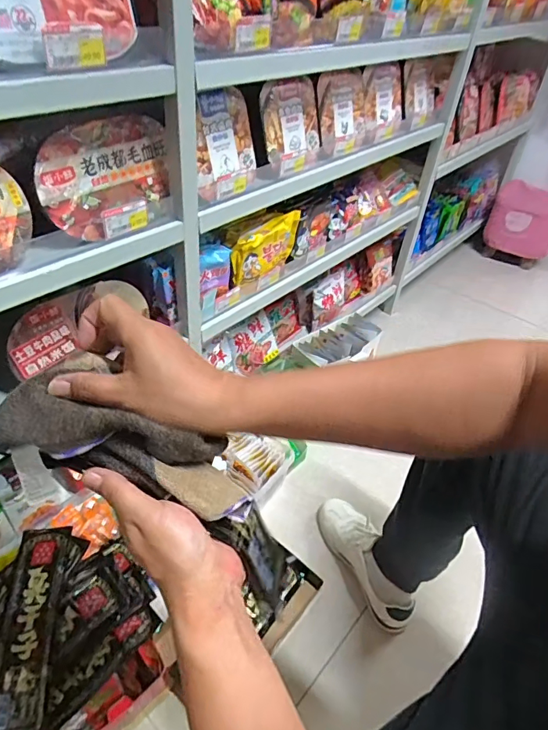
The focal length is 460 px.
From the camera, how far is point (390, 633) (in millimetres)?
830

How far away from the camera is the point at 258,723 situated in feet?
0.86

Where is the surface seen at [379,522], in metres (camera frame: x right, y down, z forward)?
(0.233, 0.352, 1.033)

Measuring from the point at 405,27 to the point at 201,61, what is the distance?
41.4 centimetres

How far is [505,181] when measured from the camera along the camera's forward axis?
59.84 inches

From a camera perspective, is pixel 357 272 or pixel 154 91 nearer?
pixel 154 91

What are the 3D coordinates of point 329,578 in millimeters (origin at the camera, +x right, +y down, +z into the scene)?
(105, 410, 889)

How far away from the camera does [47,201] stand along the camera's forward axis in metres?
0.52

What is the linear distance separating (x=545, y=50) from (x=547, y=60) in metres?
0.05

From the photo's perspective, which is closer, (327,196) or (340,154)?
(340,154)

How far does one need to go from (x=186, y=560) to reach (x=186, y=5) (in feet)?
1.85

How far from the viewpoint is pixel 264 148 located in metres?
0.75

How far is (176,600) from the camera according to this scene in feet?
0.97

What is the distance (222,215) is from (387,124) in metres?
0.45

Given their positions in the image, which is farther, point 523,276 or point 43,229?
point 523,276

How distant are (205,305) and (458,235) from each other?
111.3 cm

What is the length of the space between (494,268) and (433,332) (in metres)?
0.33

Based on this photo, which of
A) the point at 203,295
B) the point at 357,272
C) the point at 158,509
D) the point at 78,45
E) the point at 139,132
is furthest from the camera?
the point at 357,272

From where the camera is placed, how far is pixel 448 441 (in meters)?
0.35

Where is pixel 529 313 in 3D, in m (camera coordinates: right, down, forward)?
(0.844, -0.172, 1.551)

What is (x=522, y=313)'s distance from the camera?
1557 mm

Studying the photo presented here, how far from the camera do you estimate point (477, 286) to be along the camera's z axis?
1571mm

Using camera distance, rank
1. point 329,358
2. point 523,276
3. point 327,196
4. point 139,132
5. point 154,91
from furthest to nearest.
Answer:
point 523,276 > point 329,358 > point 327,196 > point 139,132 > point 154,91
